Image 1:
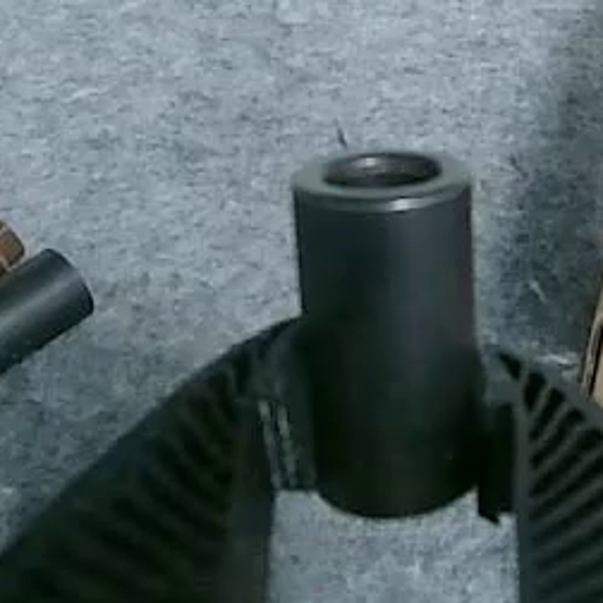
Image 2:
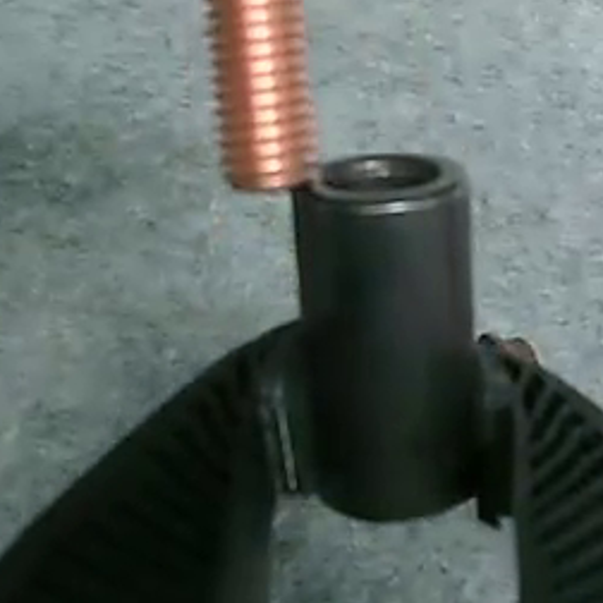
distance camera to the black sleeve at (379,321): 111 millimetres
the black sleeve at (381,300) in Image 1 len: 40 millimetres
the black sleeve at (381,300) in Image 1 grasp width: 20 millimetres
